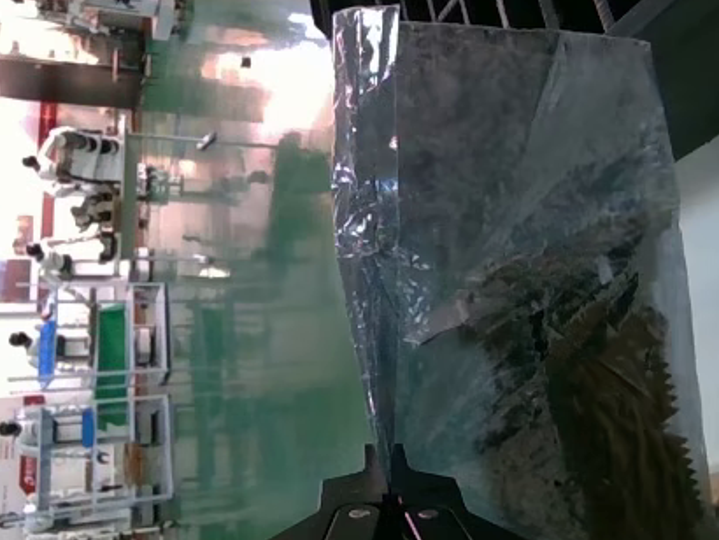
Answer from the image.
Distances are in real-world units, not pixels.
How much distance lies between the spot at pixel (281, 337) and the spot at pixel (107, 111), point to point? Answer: roughly 461 cm
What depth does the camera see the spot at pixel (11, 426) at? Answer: roughly 637 cm
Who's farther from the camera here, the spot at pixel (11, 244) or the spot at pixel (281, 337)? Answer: the spot at pixel (11, 244)
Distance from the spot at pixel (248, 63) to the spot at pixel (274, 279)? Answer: roughly 149 cm
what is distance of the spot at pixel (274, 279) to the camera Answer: roughly 397 cm
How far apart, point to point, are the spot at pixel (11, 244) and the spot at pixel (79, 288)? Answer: roughly 97 cm
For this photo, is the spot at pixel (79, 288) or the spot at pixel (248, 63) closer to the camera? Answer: the spot at pixel (248, 63)
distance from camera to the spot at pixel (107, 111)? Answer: roughly 728 cm
